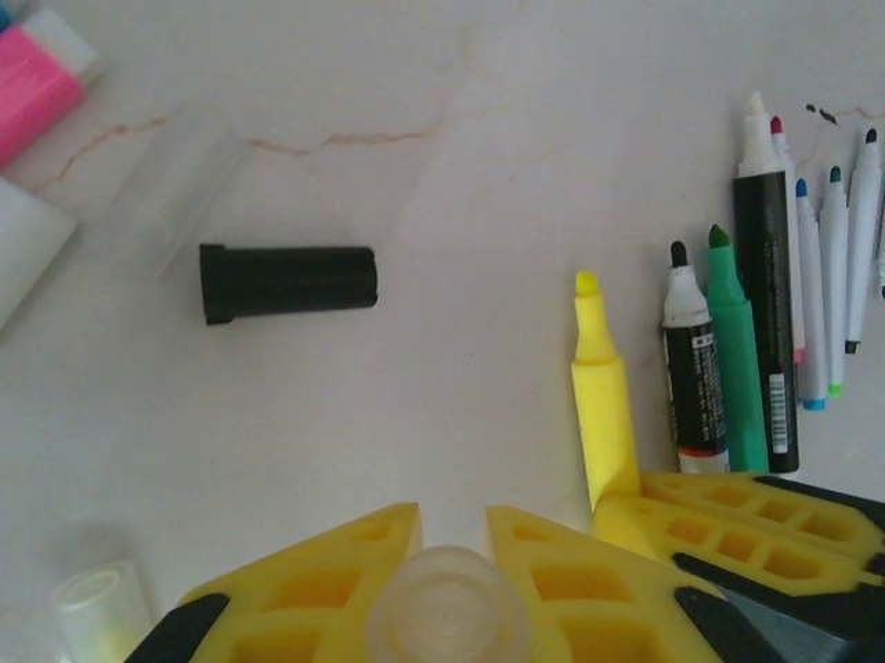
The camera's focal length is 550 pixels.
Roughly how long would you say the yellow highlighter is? 6.7 cm
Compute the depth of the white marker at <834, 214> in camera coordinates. 20.7 cm
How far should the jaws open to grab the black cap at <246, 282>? 1.4 cm
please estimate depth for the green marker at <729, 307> 17.9 cm
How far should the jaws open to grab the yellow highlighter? 1.5 cm
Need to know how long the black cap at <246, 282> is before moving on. 3.7 cm
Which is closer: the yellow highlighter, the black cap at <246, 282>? The black cap
